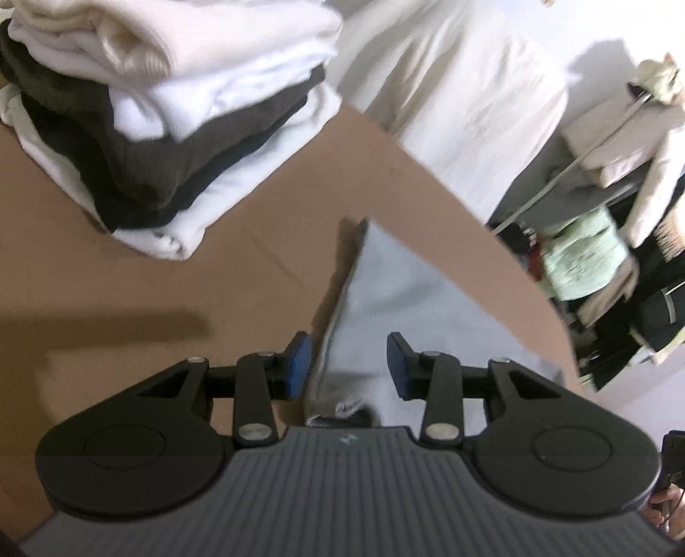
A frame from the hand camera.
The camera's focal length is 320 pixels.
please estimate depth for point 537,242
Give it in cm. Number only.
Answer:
127.3
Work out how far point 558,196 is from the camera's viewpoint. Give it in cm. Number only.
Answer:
107.2
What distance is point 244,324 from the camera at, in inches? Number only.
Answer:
9.0
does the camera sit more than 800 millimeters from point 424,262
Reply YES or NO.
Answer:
NO
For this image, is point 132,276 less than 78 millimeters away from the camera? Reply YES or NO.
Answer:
NO
